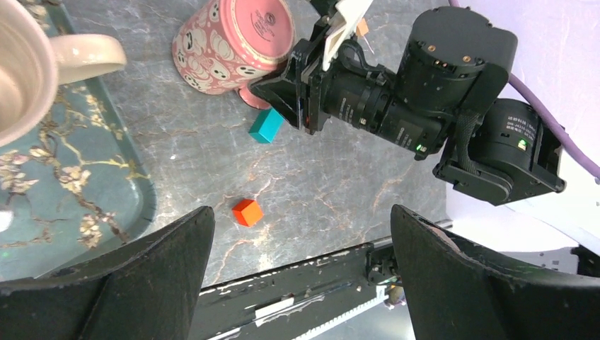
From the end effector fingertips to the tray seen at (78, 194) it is 9.9 inches.
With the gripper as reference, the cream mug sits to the left.
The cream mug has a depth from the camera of 6.5 inches.
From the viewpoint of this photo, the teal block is 16.0 inches away.
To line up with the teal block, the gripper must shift left.
